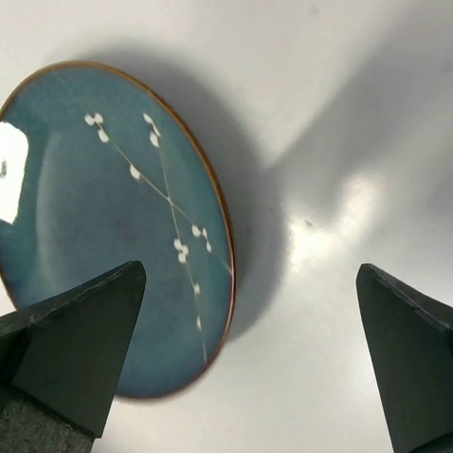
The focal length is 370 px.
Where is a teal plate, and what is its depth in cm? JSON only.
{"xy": [99, 182], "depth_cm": 24.3}
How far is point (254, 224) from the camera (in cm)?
21.2
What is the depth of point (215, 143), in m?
0.21
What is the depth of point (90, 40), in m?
0.23
